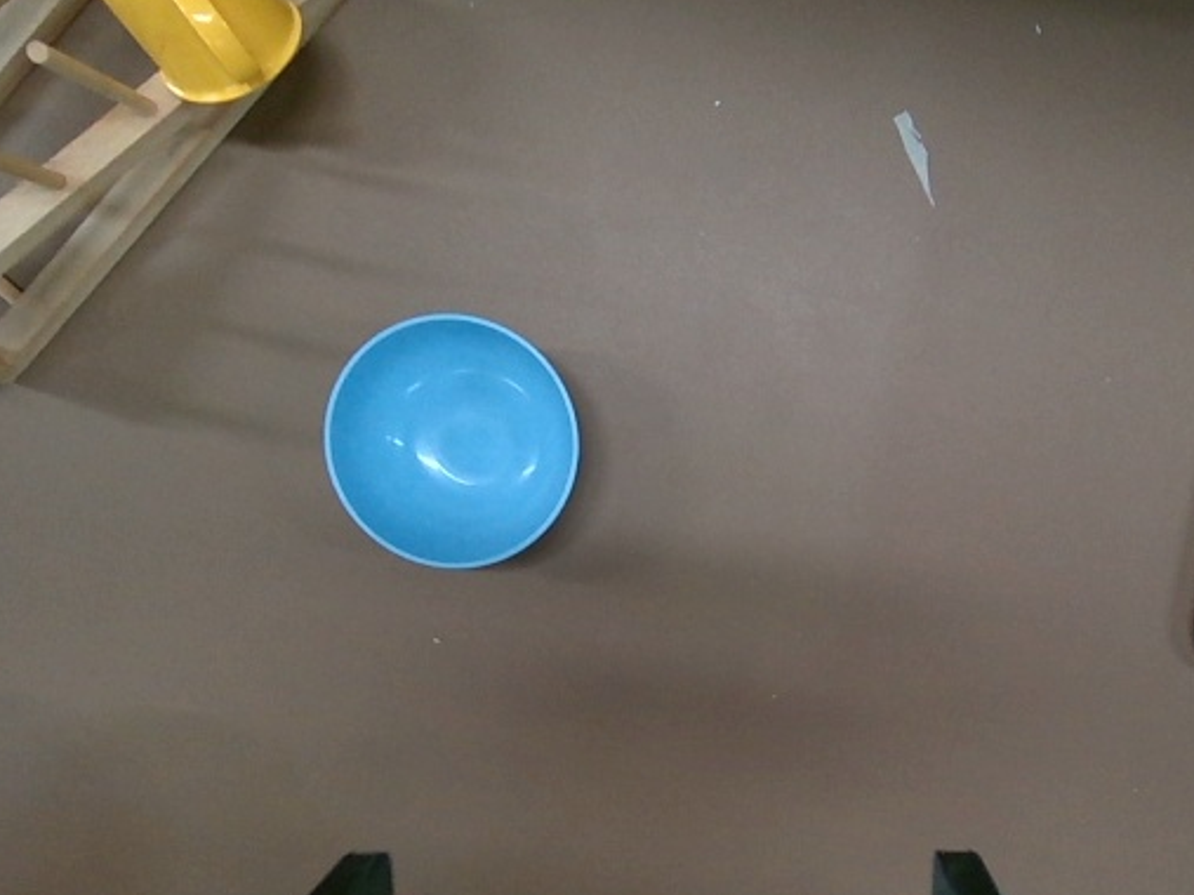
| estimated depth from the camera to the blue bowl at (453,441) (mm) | 525 |
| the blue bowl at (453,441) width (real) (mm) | 137 |
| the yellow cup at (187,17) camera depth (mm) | 407 |
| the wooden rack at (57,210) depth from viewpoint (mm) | 452 |
